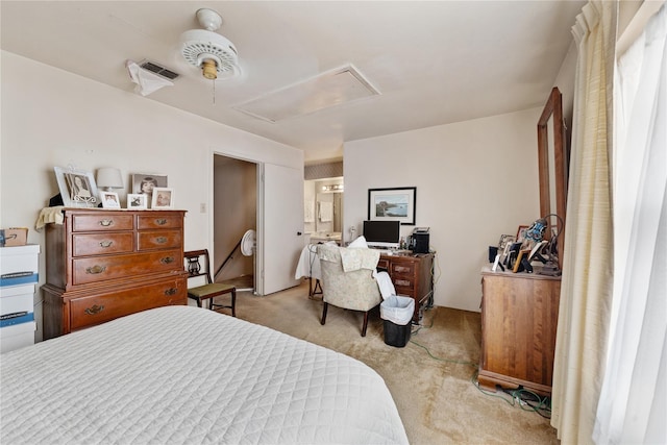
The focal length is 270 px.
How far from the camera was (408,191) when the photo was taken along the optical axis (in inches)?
149

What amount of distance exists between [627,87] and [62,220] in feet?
10.7

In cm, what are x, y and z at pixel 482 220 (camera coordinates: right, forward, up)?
(182, 331, 3)

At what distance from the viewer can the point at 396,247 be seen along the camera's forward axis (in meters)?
3.65

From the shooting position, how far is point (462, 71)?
7.18ft

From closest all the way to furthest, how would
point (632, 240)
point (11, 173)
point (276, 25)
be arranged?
point (632, 240)
point (276, 25)
point (11, 173)

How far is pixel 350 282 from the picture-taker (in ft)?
8.76

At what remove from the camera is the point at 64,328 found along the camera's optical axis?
185 cm

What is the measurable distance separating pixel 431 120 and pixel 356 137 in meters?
1.11

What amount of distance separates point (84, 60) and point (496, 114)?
12.9 ft

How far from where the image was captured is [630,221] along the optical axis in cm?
107

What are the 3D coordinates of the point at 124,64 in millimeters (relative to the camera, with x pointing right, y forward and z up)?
(-1605, 2076, 1217)

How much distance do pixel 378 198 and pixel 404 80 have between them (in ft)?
6.26

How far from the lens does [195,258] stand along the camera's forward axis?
314 centimetres

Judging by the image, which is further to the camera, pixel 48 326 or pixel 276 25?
pixel 48 326

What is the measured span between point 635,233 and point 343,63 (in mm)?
1939

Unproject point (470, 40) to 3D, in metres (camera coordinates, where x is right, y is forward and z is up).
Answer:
(0.91, 1.79, 1.20)

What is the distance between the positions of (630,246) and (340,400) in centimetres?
125

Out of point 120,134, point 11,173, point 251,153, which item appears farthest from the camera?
point 251,153

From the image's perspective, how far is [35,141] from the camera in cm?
207

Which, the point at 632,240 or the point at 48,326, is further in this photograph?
the point at 48,326

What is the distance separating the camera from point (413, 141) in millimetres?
3736

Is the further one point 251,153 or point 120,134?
point 251,153
